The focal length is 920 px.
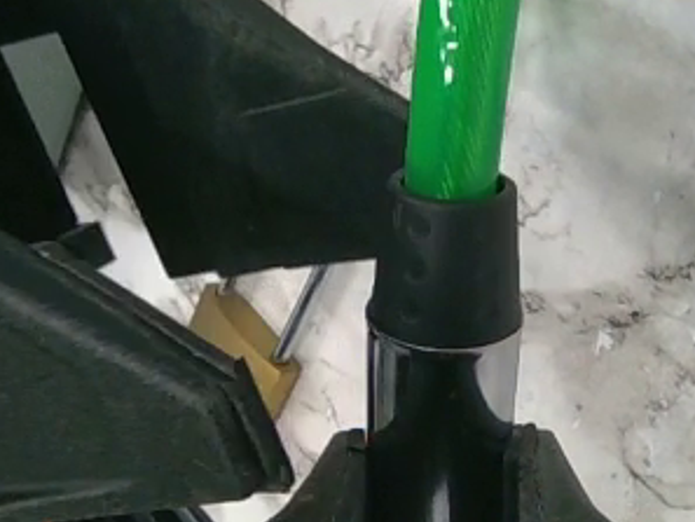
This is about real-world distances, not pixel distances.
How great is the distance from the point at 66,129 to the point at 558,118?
278mm

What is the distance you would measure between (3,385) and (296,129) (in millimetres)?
76

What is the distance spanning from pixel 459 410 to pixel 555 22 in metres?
0.18

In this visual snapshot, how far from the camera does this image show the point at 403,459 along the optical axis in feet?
0.42

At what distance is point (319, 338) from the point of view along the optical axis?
352 millimetres

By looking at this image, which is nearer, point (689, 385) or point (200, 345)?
point (200, 345)

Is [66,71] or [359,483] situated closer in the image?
[359,483]

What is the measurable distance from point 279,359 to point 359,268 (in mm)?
51

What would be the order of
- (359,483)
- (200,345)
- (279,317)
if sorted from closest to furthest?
1. (200,345)
2. (359,483)
3. (279,317)

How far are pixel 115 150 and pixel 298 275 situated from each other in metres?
0.18

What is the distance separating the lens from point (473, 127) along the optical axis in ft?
0.36

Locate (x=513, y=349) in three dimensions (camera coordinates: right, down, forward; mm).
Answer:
(23, 12, 124)

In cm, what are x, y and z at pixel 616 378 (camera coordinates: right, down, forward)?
(7.8, 3.4, 25.8)

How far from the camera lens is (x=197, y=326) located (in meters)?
0.39

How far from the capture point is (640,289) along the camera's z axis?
252 millimetres

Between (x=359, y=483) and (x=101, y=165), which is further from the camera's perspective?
(x=101, y=165)

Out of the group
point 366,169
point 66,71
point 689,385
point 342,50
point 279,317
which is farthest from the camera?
point 66,71

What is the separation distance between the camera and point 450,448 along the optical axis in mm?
124

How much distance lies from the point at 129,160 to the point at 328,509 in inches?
3.95

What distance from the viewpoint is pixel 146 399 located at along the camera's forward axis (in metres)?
0.10

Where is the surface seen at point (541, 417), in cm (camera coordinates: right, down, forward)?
(6.0, 4.9, 27.7)

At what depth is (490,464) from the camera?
12.8cm

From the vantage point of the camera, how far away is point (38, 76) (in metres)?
0.44
